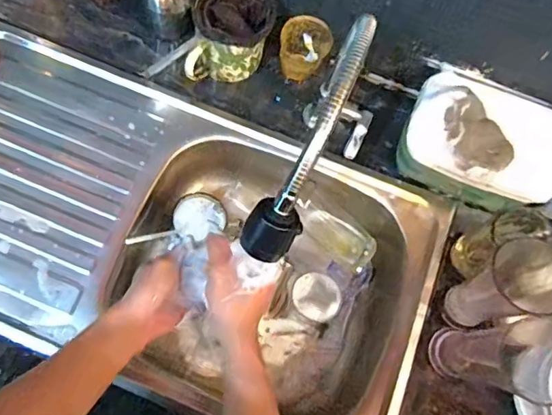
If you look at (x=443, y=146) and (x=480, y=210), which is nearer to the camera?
(x=443, y=146)

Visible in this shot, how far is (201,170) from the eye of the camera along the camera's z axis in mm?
777

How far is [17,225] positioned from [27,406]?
0.868 ft

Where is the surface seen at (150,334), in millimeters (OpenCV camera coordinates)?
(-140, 140, 534)

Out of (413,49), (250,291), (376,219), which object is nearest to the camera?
(250,291)

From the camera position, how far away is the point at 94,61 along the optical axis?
0.77 meters

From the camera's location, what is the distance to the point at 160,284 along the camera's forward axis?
0.54m

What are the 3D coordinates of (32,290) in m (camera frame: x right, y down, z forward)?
(-0.316, 0.108, 0.612)

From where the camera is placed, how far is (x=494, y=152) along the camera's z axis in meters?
0.64

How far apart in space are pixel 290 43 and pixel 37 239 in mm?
448

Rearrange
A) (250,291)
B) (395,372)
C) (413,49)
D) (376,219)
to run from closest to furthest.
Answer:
(250,291) → (395,372) → (413,49) → (376,219)

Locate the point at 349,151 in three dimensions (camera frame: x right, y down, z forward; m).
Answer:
(0.096, -0.075, 0.681)

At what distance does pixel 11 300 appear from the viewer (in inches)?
24.07

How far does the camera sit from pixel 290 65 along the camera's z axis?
738 millimetres

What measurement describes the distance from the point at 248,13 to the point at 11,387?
1.824 feet

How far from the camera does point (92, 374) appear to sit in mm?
480

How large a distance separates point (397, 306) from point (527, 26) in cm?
38.6

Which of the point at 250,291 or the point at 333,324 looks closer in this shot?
the point at 250,291

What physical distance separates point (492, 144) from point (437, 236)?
0.14 m

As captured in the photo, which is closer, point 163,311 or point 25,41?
point 163,311

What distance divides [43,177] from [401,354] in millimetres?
550

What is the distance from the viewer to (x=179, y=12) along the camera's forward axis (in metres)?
0.69

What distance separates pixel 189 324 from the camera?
2.395ft
